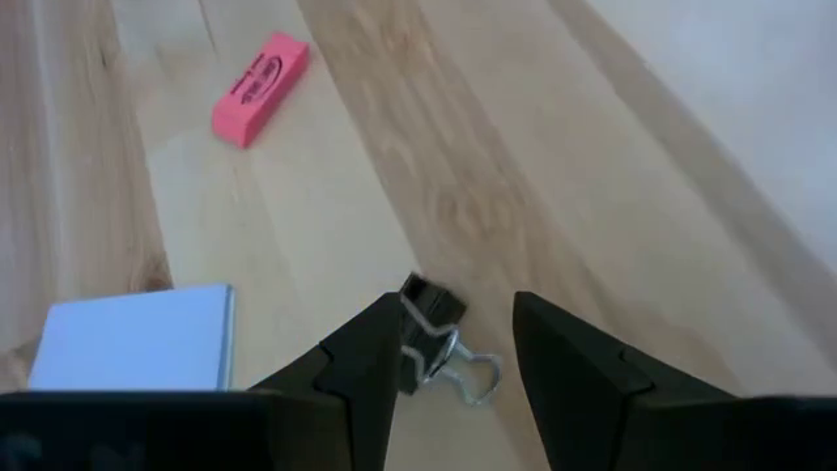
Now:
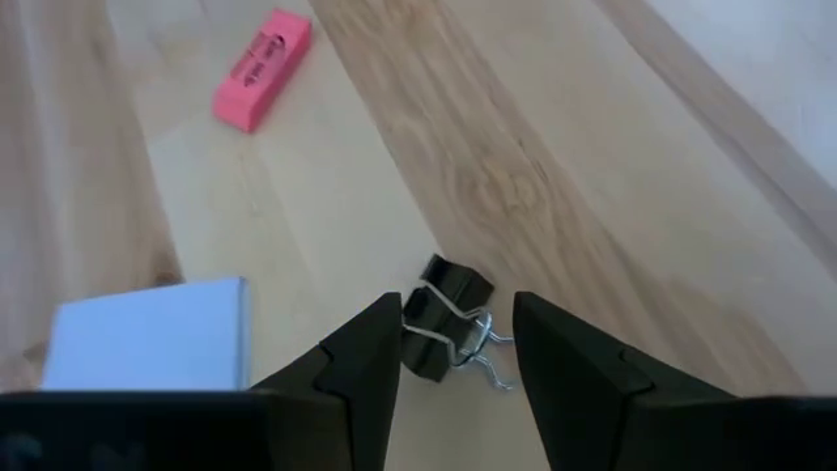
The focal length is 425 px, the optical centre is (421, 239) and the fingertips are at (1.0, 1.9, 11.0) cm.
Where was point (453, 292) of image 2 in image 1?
[426, 310]
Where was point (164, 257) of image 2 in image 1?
[155, 263]
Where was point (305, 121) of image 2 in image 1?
[297, 138]
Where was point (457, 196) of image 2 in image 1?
[437, 217]
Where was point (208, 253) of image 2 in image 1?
[198, 261]
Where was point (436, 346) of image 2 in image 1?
[408, 360]
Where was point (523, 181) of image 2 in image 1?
[502, 205]
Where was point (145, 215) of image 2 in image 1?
[140, 222]
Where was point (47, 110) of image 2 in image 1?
[53, 116]
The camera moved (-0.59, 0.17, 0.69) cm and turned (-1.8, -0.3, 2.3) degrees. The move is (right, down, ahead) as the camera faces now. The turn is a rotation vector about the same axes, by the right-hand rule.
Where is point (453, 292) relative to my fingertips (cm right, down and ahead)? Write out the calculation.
Match in image 1: (426, 310)
Lens distortion: small
Corrected for the turn = (426, 310) rotated by (1.8, 0.3, -2.3) degrees = (431, 296)
Shift in x = 431 - 453 = -22 px
Pixels from centre = 431 - 421 = 10 px
Depth = (focal length * move right - pixels from centre * move ahead) / shift = (425 * (-0.59) - 10 * 0.69) / (-22) = (-250.75 - 6.9) / (-22) = -257.65 / (-22) = 11.7 cm
Right of the camera = (x - centre x) * depth / focal length = (453 - 421) * 11.7 / 425 = 0.9 cm
Down from the camera = (y - centre y) * depth / focal length = (292 - 239) * 11.7 / 425 = 1.5 cm
From the fingertips = (right, down, depth) - fingertips = (0.9, 1.5, 11.7) - (1.0, 1.9, 11.0) = (-0.1, -0.4, 0.7) cm
Between the fingers? maybe
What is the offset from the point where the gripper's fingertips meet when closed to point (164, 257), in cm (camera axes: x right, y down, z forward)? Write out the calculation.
Match in image 1: (155, 263)
Lens distortion: small
Corrected for the turn = (155, 263) rotated by (1.8, 0.3, -2.3) degrees = (159, 260)
Shift in x = 159 - 164 = -5 px, too small to triangulate
Depth by eye ≈ 15.6 cm
Right of the camera = (x - centre x) * depth / focal length = (164 - 421) * 15.6 / 425 = -9.4 cm
Down from the camera = (y - centre y) * depth / focal length = (257 - 239) * 15.6 / 425 = 0.7 cm
From the fingertips = (right, down, depth) - fingertips = (-9.4, 0.7, 15.6) - (1.0, 1.9, 11.0) = (-10.4, -1.2, 4.6) cm
Between the fingers? no
